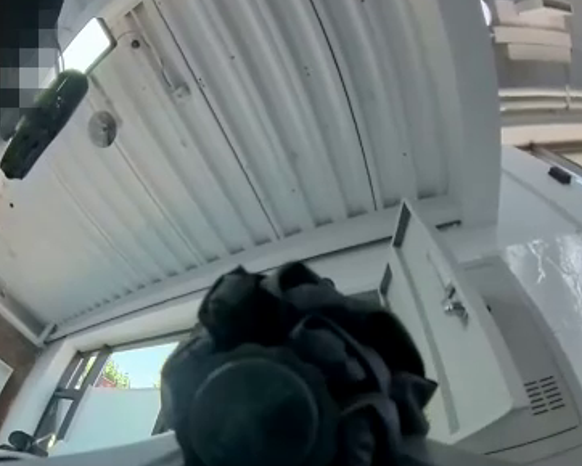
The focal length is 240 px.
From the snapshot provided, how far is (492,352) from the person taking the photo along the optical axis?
0.580ft

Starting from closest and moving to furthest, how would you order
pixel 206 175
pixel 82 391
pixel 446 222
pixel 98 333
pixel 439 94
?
pixel 439 94
pixel 446 222
pixel 206 175
pixel 82 391
pixel 98 333

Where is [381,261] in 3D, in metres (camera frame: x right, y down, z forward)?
(0.568, 0.160, 1.459)

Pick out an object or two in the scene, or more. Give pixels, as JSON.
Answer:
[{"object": "umbrella", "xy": [283, 418]}]

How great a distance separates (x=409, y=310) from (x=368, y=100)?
138.7cm

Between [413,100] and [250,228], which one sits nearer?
[413,100]

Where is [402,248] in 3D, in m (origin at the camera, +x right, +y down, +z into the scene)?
(0.240, 0.025, 0.498)

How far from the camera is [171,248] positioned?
2.005 meters

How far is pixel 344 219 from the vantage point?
177.4 cm

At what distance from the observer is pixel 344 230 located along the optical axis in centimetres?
166.3

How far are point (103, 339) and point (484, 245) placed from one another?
13.082ft

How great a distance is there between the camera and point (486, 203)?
133.3 centimetres

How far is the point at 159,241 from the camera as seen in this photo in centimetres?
198.3

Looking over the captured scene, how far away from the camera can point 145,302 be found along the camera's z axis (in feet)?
7.037

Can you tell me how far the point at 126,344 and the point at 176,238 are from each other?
170.2 centimetres

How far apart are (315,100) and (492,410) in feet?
5.211

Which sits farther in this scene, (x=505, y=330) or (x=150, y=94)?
(x=150, y=94)

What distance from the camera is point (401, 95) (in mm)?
1356
